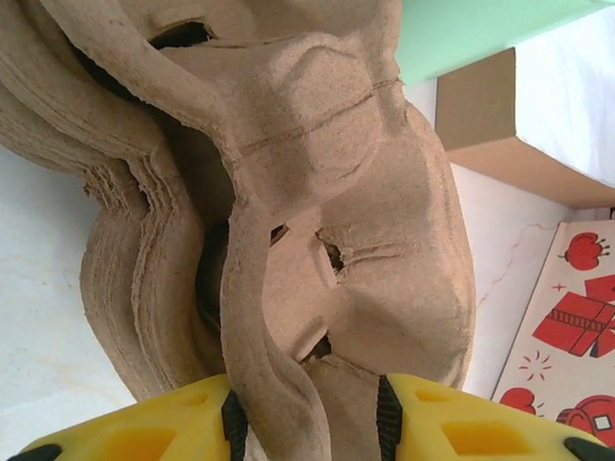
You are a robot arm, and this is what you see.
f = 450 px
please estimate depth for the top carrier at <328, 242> 0.157 metres
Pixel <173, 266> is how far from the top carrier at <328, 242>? 0.075 metres
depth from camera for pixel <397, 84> 0.119 metres
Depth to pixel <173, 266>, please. 0.091 metres
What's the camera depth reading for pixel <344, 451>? 0.131 metres
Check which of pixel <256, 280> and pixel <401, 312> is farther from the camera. Pixel <401, 312>
